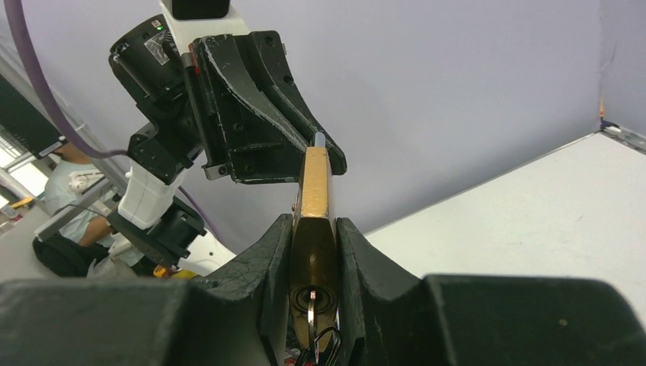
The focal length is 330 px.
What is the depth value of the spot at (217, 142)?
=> 24 cm.
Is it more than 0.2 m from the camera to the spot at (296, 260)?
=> Nope
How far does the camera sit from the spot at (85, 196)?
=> 85 cm or so.
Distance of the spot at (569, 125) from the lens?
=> Close to 79 cm.
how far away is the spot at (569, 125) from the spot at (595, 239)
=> Just about 34 cm.
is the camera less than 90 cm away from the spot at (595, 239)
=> Yep
